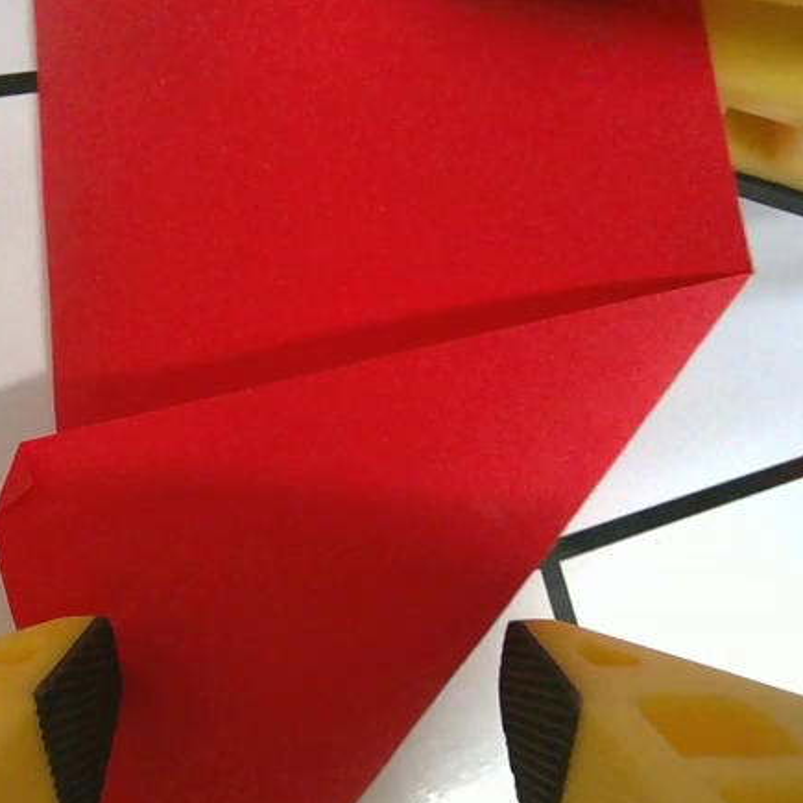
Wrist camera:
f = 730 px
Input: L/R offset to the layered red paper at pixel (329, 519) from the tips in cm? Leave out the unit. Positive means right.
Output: +0.3
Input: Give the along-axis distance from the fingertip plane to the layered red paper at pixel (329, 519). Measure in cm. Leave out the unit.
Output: 1.5
